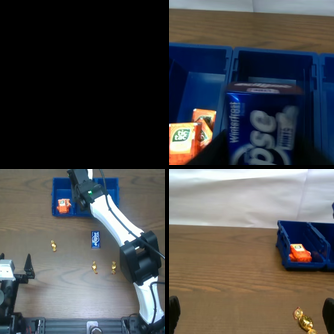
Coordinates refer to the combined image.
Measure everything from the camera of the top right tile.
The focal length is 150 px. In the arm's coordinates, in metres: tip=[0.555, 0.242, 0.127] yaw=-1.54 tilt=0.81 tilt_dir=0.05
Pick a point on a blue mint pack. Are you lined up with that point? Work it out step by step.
Blue mint pack: pixel (266, 123)
Where the gripper would land if lowered straight down: (263, 130)
Gap right in the image ~ 0.002 m
Gap up in the image ~ 0.002 m
Image right, in the arm's axes = (cos(yaw), sin(yaw)) = (cos(-1.54), sin(-1.54)) = (0.031, -1.000)
Image up, in the arm's axes = (-sin(yaw), cos(yaw)) = (1.000, 0.031)
Move = gap right * image right + gap up * image up = 0.002 * (0.031, -1.000) + 0.002 * (1.000, 0.031) = (0.002, -0.002) m
Goal = tip + move = (0.555, 0.242) + (0.002, -0.002) = (0.557, 0.240) m
Length of the move = sqrt(0.002**2 + (-0.002)**2) = 0.003 m
Lined up (within 0.02 m)? 0.003 < 0.02, so yes
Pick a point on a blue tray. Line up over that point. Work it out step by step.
Blue tray: pixel (319, 69)
Where the gripper would land if lowered straight down: (263, 130)
Gap right in the image ~ 0.060 m
Gap up in the image ~ 0.068 m
Image right, in the arm's axes = (cos(yaw), sin(yaw)) = (cos(-1.54), sin(-1.54)) = (0.031, -1.000)
Image up, in the arm's axes = (-sin(yaw), cos(yaw)) = (1.000, 0.031)
Move = gap right * image right + gap up * image up = 0.060 * (0.031, -1.000) + 0.068 * (1.000, 0.031) = (0.070, -0.058) m
Goal = tip + move = (0.555, 0.242) + (0.070, -0.058) = (0.625, 0.184) m
Length of the move = sqrt(0.070**2 + (-0.058)**2) = 0.091 m
Lined up already (within 0.02 m)? 0.091 >= 0.02, so no
